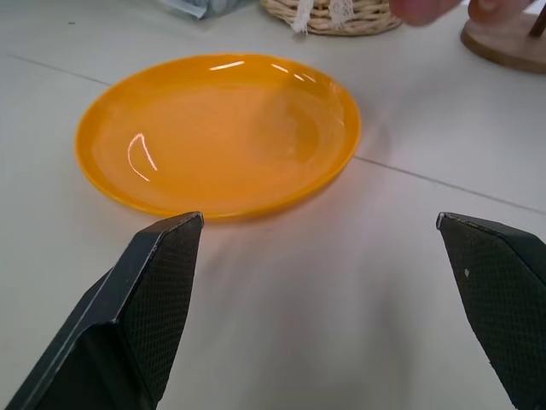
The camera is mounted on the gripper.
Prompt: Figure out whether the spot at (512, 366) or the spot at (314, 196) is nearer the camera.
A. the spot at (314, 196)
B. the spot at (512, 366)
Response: B

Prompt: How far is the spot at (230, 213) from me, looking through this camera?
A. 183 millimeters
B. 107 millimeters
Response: A

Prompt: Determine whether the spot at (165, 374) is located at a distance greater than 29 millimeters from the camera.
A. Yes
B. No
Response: A

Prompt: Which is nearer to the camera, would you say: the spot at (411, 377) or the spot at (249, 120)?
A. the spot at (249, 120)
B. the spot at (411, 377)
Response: B

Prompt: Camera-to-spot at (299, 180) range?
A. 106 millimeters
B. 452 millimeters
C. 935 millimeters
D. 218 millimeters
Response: D

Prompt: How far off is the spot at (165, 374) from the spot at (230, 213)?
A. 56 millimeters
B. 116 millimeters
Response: B

